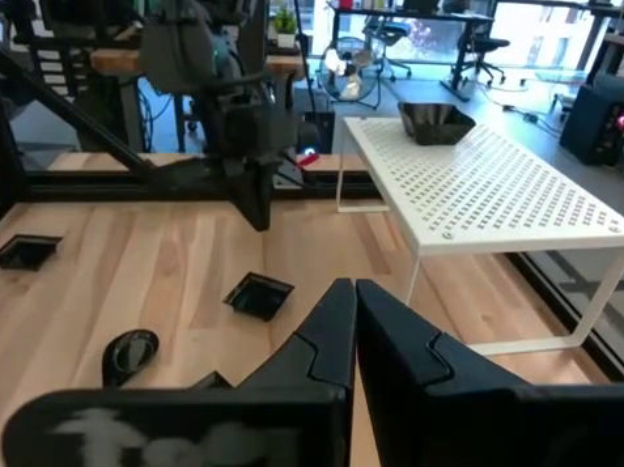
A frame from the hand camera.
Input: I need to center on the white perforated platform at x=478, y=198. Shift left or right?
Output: Right, as far as I can tell.
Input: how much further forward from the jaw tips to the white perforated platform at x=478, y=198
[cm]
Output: 32.0 cm along the approach axis.
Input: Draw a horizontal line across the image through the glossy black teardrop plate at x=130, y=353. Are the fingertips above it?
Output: Yes.
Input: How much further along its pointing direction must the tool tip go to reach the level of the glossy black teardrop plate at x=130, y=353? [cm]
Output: That'd be 24.9 cm.
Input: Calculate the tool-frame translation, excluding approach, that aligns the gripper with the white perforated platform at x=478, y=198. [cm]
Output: The sideways and vertical offset from the gripper's axis to the white perforated platform at x=478, y=198 is 14.6 cm to the right and 6.8 cm down.
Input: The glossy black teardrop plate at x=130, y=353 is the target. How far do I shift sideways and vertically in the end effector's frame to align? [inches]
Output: You'd move 7.9 in to the left and 8.1 in down.
